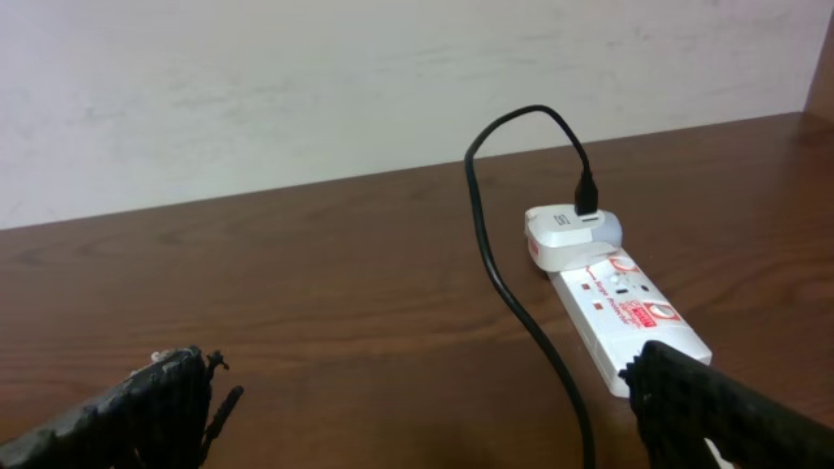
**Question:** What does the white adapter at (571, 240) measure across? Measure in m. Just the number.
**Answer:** 0.071

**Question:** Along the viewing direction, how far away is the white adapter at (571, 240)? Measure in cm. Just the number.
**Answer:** 33.0

